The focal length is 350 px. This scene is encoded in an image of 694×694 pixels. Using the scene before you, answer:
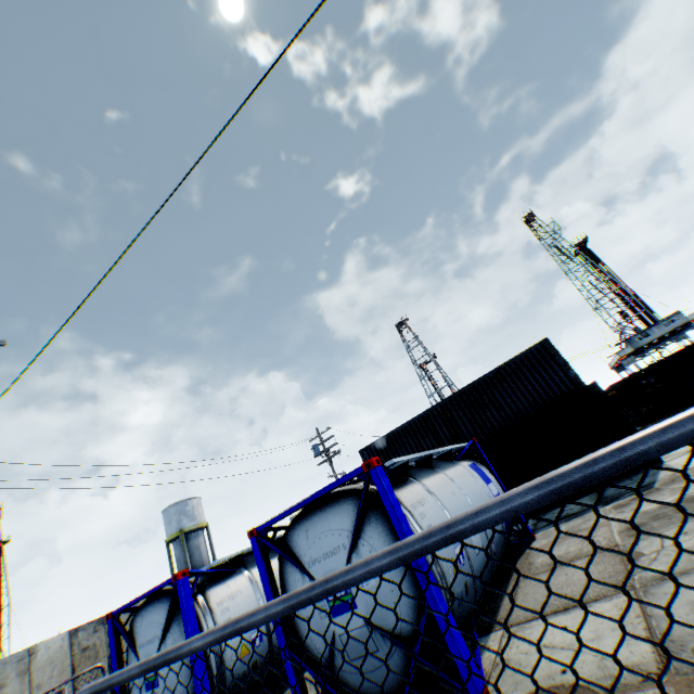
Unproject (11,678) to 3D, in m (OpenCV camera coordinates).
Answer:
(-11.63, 11.48, 12.02)

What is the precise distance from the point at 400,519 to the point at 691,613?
3268mm

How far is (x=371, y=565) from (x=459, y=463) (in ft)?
29.4

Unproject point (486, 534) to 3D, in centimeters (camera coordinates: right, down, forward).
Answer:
(290, 389, 722)

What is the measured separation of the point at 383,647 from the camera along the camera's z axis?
4.75 metres

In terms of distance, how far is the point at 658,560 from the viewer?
5277mm

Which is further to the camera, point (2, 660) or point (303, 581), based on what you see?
point (2, 660)

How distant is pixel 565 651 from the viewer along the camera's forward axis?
4266 millimetres

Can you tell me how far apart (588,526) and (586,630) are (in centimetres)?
485

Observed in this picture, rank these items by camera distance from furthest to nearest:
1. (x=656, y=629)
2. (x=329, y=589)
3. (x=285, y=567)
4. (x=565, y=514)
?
1. (x=565, y=514)
2. (x=285, y=567)
3. (x=656, y=629)
4. (x=329, y=589)

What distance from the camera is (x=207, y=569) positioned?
7.75 meters

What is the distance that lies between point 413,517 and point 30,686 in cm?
1682

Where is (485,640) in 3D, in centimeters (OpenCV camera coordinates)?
(219, 464, 549)

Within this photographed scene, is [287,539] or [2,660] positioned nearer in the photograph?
[287,539]

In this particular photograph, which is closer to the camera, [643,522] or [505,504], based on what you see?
[505,504]

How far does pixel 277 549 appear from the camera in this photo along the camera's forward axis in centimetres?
593

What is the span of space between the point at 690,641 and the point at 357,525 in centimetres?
372

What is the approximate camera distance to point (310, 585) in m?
1.31

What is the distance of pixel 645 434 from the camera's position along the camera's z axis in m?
0.88

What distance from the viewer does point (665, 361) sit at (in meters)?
21.8

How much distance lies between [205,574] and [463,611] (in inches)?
220

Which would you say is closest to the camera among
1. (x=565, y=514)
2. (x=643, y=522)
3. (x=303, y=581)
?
(x=303, y=581)

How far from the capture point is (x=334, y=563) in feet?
17.3
